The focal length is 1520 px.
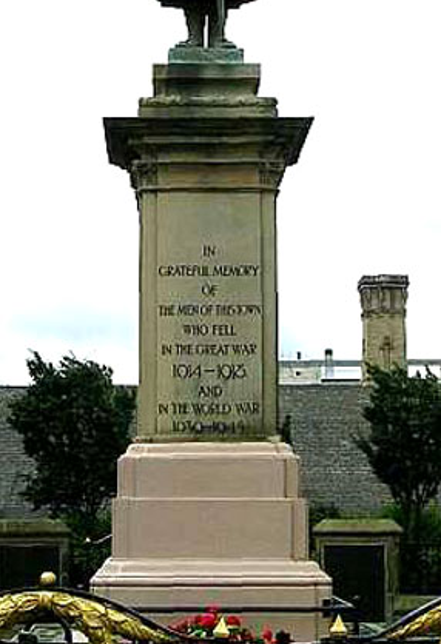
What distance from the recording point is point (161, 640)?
743 cm

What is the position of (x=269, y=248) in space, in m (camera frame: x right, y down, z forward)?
(0.43, -0.65, 13.42)

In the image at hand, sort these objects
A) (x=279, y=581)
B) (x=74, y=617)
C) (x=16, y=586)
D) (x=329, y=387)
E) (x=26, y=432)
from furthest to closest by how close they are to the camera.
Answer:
(x=329, y=387) > (x=26, y=432) > (x=16, y=586) > (x=279, y=581) > (x=74, y=617)

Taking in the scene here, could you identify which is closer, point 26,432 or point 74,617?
point 74,617

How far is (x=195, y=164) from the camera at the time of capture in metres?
13.4

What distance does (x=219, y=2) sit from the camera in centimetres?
1395

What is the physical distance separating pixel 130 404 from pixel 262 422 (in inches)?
899

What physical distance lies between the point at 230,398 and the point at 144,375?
80cm

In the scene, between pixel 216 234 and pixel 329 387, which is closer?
pixel 216 234

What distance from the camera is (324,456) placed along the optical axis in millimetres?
51596

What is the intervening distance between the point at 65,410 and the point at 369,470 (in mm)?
17537

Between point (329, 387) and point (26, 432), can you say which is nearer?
point (26, 432)

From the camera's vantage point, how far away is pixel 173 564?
12.6 m

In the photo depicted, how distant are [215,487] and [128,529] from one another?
0.80 m

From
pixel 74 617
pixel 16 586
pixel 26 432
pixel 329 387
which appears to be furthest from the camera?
pixel 329 387

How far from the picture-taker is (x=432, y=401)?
3542 centimetres

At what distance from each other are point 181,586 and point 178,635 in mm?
5080

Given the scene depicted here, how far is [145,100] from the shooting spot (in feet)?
44.1

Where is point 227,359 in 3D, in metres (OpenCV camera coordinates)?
(0.06, 0.33, 13.26)

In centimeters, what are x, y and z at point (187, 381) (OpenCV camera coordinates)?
(-29, 51, 1322)

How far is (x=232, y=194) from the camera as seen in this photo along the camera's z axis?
1342cm

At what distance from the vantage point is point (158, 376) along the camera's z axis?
13.3m

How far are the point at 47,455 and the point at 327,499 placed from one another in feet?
49.9
